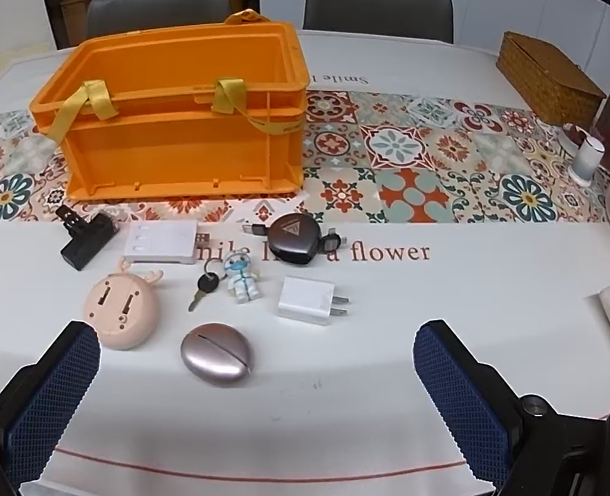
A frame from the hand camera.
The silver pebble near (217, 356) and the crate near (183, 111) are 22.9 centimeters apart.
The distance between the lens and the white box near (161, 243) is 36.9 centimeters.
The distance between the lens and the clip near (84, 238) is 35.4 centimeters.
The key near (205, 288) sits 35.6 centimeters from the camera.
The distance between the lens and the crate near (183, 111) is 33.8 centimeters.
